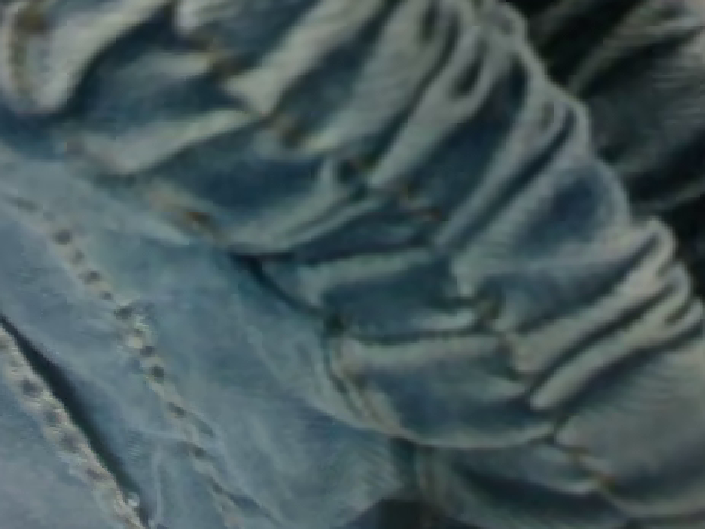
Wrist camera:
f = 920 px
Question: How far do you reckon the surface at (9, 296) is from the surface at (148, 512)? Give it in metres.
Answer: 0.05 m

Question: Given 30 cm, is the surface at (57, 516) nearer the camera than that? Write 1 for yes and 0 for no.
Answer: 1

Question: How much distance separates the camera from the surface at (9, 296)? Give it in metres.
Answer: 0.18 m

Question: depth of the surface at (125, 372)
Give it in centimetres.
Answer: 17 cm

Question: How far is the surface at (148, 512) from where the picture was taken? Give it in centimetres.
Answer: 19 cm

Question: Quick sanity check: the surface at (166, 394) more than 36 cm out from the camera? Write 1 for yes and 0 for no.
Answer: 0

